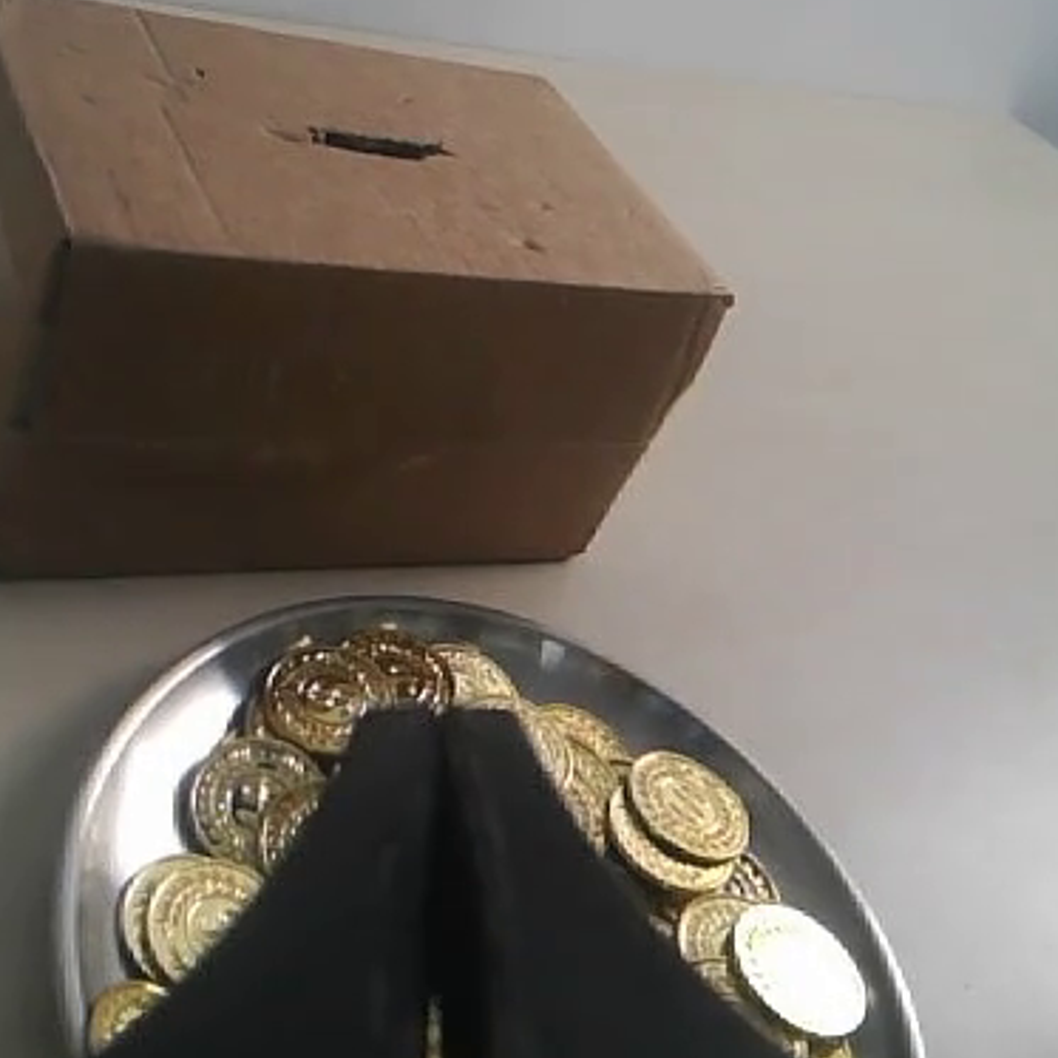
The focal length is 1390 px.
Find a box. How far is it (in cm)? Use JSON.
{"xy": [304, 330], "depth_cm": 34.2}
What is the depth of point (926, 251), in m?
0.80
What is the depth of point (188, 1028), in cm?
7.0
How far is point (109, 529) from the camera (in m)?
0.36
